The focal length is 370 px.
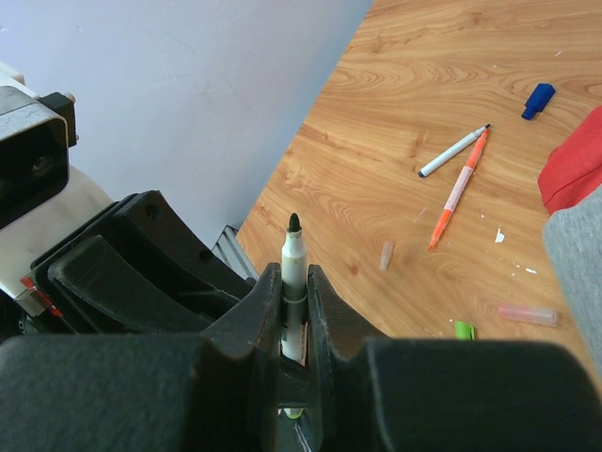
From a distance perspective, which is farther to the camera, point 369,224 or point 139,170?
point 139,170

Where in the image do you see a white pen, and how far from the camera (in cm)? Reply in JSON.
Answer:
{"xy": [453, 152], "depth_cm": 39.4}

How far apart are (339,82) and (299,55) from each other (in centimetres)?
12.2

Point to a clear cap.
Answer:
(386, 255)

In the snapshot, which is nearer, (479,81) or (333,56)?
(479,81)

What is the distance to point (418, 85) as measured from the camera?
1.623 ft

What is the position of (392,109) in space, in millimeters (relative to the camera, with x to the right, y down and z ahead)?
(133, -161, 516)

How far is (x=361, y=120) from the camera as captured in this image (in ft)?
1.858

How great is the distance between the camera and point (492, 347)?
33 millimetres

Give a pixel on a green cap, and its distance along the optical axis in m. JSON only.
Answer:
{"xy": [466, 328], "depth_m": 0.307}

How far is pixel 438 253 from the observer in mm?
366

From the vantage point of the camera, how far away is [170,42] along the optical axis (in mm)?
631

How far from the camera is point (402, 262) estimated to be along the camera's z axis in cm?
39.7

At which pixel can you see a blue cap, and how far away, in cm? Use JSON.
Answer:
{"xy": [538, 100], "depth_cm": 33.5}

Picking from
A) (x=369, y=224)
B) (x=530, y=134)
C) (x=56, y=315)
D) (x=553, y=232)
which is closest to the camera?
(x=56, y=315)

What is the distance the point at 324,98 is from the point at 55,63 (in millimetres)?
452

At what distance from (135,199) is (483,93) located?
0.388 m

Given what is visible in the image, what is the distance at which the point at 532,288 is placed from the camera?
0.286 meters

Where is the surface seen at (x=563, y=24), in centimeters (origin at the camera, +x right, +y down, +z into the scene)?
(26.2, -19.7, 35.8)

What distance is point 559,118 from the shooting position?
0.324 m

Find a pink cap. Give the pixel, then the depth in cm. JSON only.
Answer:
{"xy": [527, 314], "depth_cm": 27.1}

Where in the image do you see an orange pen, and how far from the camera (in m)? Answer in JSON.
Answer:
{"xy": [458, 193], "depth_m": 0.367}

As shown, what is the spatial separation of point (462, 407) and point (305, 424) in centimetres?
43.1
